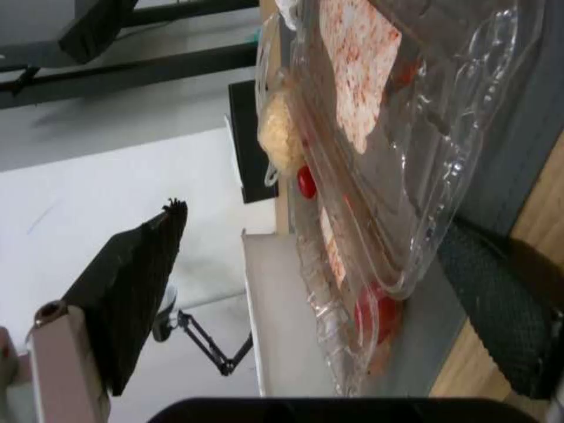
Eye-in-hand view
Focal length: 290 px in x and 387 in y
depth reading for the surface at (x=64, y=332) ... 68 millimetres
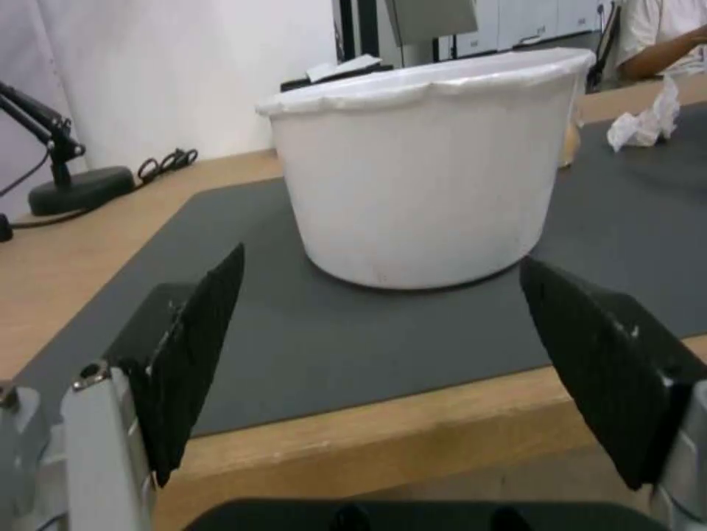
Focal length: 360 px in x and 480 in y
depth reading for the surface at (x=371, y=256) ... 213 millimetres
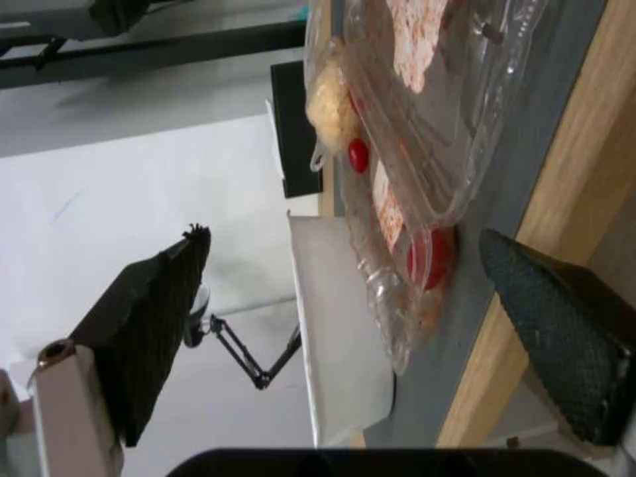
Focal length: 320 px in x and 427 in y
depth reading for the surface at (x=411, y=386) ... 305 millimetres
